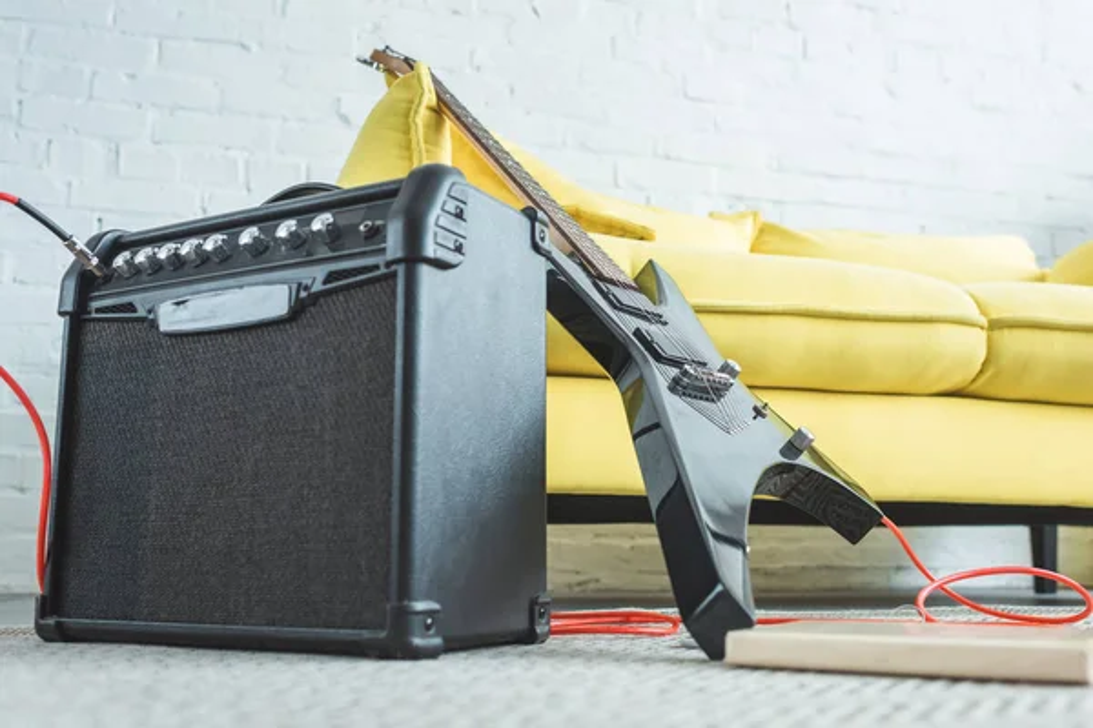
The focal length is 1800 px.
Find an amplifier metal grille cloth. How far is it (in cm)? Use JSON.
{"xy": [232, 470], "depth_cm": 173.5}
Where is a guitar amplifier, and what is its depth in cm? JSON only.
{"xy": [308, 428], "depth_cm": 169.3}
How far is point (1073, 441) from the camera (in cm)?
256.3
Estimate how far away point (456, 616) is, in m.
1.65
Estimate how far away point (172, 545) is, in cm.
177.1
